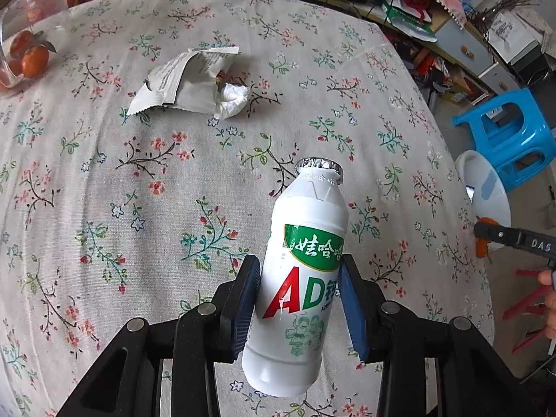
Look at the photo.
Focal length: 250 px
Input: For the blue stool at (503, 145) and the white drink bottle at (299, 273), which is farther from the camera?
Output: blue stool
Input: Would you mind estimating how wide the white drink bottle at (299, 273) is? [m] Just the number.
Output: 0.030
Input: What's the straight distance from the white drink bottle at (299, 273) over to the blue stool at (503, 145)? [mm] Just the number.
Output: 1130
